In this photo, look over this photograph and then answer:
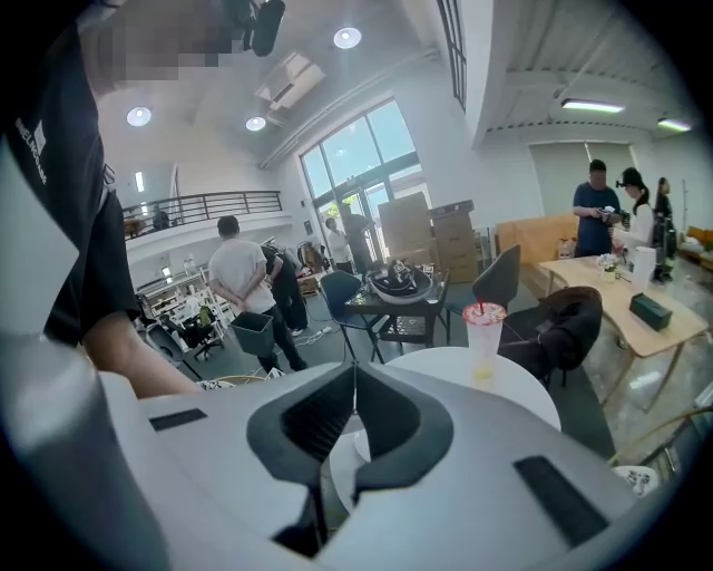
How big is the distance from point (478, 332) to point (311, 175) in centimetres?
585.7

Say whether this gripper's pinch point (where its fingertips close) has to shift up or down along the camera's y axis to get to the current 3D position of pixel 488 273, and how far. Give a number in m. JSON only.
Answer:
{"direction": "up", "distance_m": 0.089}

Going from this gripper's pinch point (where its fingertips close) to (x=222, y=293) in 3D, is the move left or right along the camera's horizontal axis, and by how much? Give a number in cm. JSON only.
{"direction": "left", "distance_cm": 104.4}

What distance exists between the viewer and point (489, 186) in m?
2.528

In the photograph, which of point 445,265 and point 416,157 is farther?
point 416,157

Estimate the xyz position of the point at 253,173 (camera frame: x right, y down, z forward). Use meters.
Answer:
(-3.433, -3.550, 4.457)

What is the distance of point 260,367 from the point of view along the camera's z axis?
1.756m

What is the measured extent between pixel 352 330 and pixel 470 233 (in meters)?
2.127

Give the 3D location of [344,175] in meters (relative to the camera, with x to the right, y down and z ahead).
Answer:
(-0.354, -2.935, 4.225)

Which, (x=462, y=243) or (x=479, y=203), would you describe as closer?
(x=462, y=243)

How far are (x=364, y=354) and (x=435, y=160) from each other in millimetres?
3828

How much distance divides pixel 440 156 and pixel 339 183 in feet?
9.058

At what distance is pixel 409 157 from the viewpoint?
3297mm

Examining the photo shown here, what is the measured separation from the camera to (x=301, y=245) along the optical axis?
505.5 cm

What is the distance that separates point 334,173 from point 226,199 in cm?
324.4

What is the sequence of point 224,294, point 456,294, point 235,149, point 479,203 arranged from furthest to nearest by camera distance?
point 235,149
point 479,203
point 456,294
point 224,294

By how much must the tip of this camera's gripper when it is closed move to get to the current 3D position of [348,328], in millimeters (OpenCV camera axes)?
(-117, 574, 2060)

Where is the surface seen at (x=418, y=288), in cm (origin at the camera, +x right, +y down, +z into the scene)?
(34.9, 4.2, 93.1)

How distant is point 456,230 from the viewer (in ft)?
7.169

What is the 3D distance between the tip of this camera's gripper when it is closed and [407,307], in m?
0.788

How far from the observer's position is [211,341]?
2.537 meters

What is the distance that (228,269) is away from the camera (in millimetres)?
1107

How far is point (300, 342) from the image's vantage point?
82.03 inches

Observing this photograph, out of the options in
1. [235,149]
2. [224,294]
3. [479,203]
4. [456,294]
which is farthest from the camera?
[235,149]

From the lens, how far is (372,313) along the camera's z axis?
0.982m

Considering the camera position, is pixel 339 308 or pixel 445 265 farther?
pixel 445 265

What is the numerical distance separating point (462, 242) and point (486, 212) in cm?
142.9
